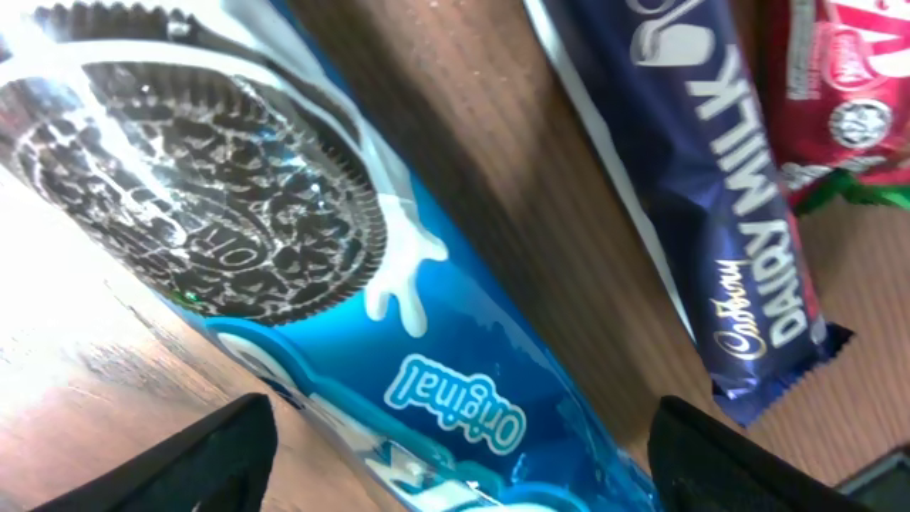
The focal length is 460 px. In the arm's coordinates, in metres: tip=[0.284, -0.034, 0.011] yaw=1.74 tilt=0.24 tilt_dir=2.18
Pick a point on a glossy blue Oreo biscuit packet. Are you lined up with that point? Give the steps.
Glossy blue Oreo biscuit packet: at (425, 354)
Where the gripper would land: (454, 420)
Gap right in the picture ≈ -0.007 m
Gap up in the picture ≈ 0.025 m
Picture right, in the arm's axes = (cos(yaw), sin(yaw)) = (cos(1.74), sin(1.74)) = (-0.168, 0.986)
Picture up, in the arm's axes = (-sin(yaw), cos(yaw)) = (-0.986, -0.168)
Move = gap right · picture right + gap up · picture up = -0.007 · (-0.168, 0.986) + 0.025 · (-0.986, -0.168) = (-0.023, -0.011) m
Target = tip + move = (0.284, -0.034) + (-0.023, -0.011) = (0.261, -0.045) m
Length of the move = √((-0.023)² + (-0.011)²) = 0.025 m
Lined up (within 0.02 m)? 0.025 ≥ 0.02, so no
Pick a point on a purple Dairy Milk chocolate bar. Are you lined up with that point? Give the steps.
Purple Dairy Milk chocolate bar: at (725, 214)
Where the gripper would land: (454, 420)
Gap right in the picture ≈ 0.055 m
Gap up in the picture ≈ 0.041 m
Picture right, in the arm's axes = (cos(yaw), sin(yaw)) = (cos(1.74), sin(1.74)) = (-0.168, 0.986)
Picture up, in the arm's axes = (-sin(yaw), cos(yaw)) = (-0.986, -0.168)
Move = gap right · picture right + gap up · picture up = 0.055 · (-0.168, 0.986) + 0.041 · (-0.986, -0.168) = (-0.050, 0.047) m
Target = tip + move = (0.284, -0.034) + (-0.050, 0.047) = (0.234, 0.013) m
Length of the move = √((-0.050)² + 0.047²) = 0.069 m
Lined up (within 0.02 m)? 0.069 ≥ 0.02, so no
